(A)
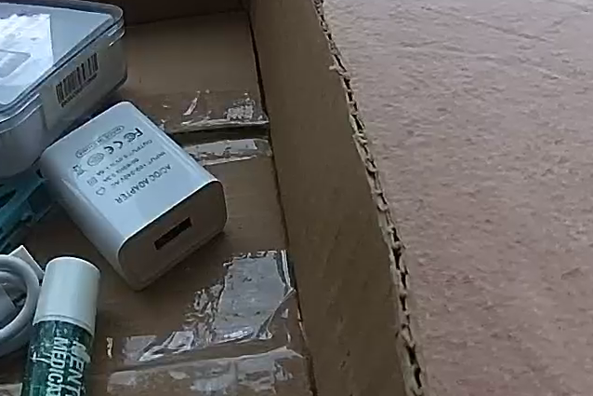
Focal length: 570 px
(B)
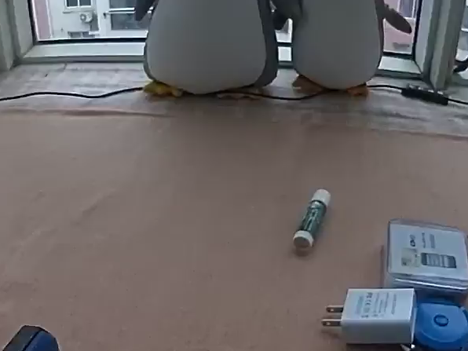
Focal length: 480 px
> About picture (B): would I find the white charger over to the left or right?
right
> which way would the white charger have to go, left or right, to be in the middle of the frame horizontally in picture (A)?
right
